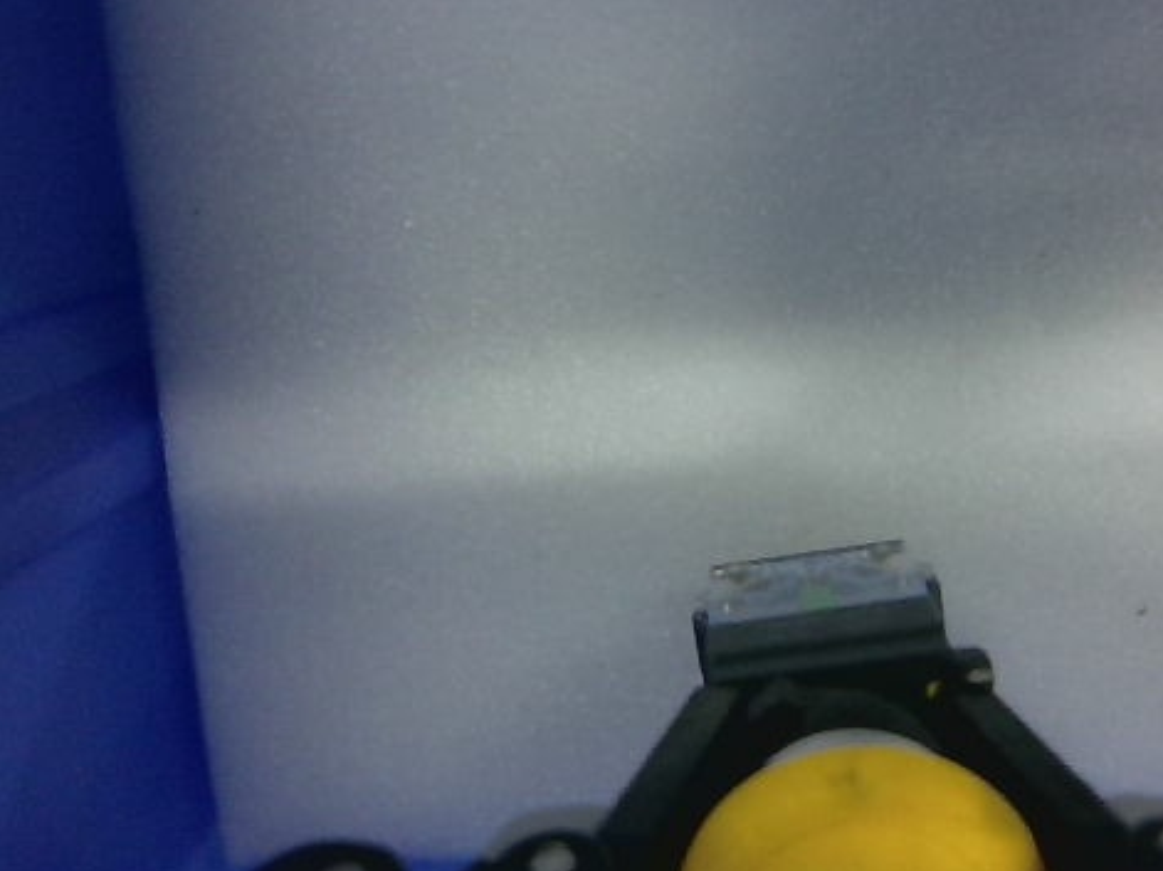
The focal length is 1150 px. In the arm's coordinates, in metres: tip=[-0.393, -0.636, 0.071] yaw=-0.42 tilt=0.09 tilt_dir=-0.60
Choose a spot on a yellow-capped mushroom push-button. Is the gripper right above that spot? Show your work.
Yellow-capped mushroom push-button: pixel (860, 857)
Where the gripper would land: (801, 633)
Gap right in the picture ~ -0.005 m (measured in the arm's xy plane; from this camera angle, the point appears right of the landing spot)
Gap up in the picture ~ 0.011 m (measured in the arm's xy plane; from this camera angle, the point appears below the landing spot)
Picture right, in the arm's axes = (cos(yaw), sin(yaw)) = (cos(-0.42), sin(-0.42)) = (0.913, -0.408)
Picture up, in the arm's axes = (-sin(yaw), cos(yaw)) = (0.408, 0.913)
Move = gap right * picture right + gap up * picture up = -0.005 * (0.913, -0.408) + 0.011 * (0.408, 0.913) = (0.000, 0.012) m
New position = tip + move = (-0.393, -0.636) + (0.000, 0.012) = (-0.393, -0.624) m
Length of the move = sqrt(0.000**2 + 0.012**2) = 0.012 m
Lined up (within 0.02 m)? 0.012 < 0.02, so yes
